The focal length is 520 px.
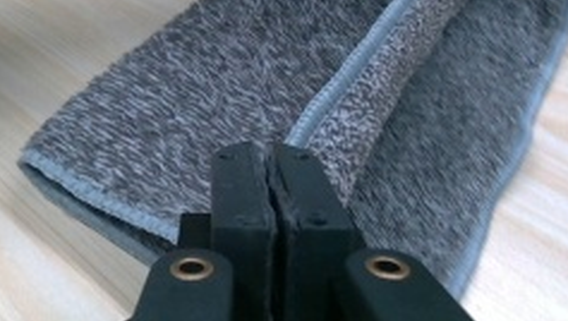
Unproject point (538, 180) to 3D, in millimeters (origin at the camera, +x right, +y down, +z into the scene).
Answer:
(92, 7, 205)

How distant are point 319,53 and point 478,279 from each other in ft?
0.367

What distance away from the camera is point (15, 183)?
0.587ft

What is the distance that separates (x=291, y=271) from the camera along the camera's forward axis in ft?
0.255

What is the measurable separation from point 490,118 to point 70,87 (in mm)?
172

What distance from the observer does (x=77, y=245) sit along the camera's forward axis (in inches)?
6.55

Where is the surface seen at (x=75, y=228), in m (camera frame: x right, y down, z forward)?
(-0.071, 0.023, 0.170)

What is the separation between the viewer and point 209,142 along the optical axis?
0.192 m

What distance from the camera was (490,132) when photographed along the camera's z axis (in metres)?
0.213

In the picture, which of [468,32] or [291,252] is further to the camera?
[468,32]

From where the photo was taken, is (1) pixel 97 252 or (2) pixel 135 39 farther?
(2) pixel 135 39

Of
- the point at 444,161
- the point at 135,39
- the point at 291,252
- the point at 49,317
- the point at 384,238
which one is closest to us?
the point at 291,252

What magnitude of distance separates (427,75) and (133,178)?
13.0 cm

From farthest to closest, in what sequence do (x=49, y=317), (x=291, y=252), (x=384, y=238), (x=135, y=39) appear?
(x=135, y=39), (x=384, y=238), (x=49, y=317), (x=291, y=252)

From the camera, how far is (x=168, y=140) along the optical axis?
18.9 centimetres

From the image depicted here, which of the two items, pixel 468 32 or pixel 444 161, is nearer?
pixel 444 161

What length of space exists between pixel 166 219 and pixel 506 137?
13.5cm

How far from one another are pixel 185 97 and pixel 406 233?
96mm

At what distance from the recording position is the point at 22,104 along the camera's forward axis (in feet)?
0.670

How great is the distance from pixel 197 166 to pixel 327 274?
0.113 m

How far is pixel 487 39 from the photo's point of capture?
9.76 inches

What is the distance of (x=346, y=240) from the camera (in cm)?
7.8

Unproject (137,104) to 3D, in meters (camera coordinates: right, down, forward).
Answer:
(-0.057, -0.022, 0.196)
